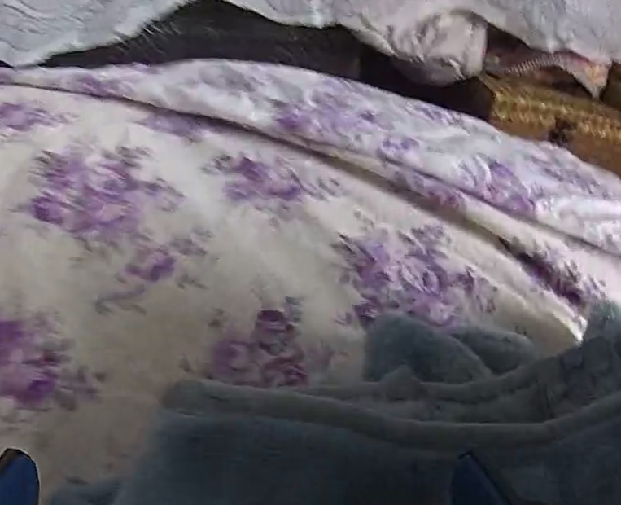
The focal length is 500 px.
The estimated depth of point (446, 301) from the camera is 22.8 cm.
The distance from point (329, 12) to point (198, 159) is 22.3 cm.
In the real scene, point (40, 177) and point (446, 301) are separated by 21.0 cm, point to point.
